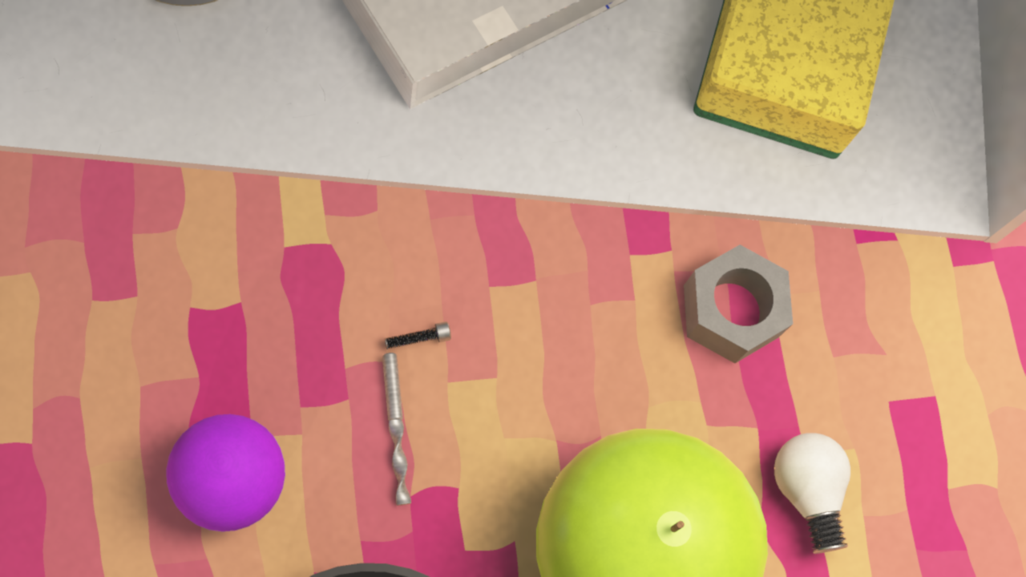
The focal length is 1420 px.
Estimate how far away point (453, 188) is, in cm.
58.4
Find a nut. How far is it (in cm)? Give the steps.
Pixel: (753, 280)
Edges: (687, 333), (788, 273)
Apparent size = sqrt((788 - 687)**2 + (333 - 273)**2) = 117 px
Physical size ~ 4.7 cm
Depth = focal length * physical size / apparent size = 1420 * 4.7 / 117 = 57.0 cm
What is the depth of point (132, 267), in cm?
56.4
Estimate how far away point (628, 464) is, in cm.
49.0
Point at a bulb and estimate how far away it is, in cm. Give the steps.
Pixel: (815, 485)
Edges: (783, 493), (845, 493)
Apparent size = 845 - 783 = 62 px
Physical size ~ 2.3 cm
Depth = focal length * physical size / apparent size = 1420 * 2.3 / 62 = 52.7 cm
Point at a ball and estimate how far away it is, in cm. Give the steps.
Pixel: (225, 473)
Edges: (172, 499), (279, 446)
Apparent size = sqrt((279 - 172)**2 + (499 - 446)**2) = 119 px
Physical size ~ 4.2 cm
Depth = focal length * physical size / apparent size = 1420 * 4.2 / 119 = 50.1 cm
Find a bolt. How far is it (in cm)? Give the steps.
Pixel: (421, 336)
Edges: (385, 343), (450, 330)
Apparent size = sqrt((450 - 385)**2 + (343 - 330)**2) = 66 px
Physical size ~ 2.6 cm
Depth = focal length * physical size / apparent size = 1420 * 2.6 / 66 = 55.9 cm
